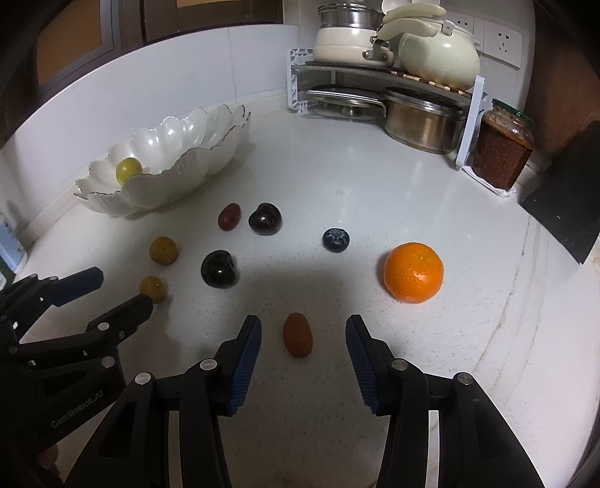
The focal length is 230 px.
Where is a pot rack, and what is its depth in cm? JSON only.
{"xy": [305, 73], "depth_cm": 40.9}
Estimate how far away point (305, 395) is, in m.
0.120
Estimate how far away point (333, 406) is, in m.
0.114
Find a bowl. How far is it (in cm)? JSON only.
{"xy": [203, 137], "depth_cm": 34.0}
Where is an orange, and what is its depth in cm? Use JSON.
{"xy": [413, 270], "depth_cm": 13.9}
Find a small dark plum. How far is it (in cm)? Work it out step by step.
Location: (265, 219)
Opposite edges: (256, 232), (276, 208)
Size in the image = √((276 - 256)² + (232 - 208)²) = 31 px
Actual size ≈ 2.7 cm
Distance from the camera = focal length × actual size / size in the image = 230 × 2.7 / 31 = 20.0 cm
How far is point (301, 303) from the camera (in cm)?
16.1
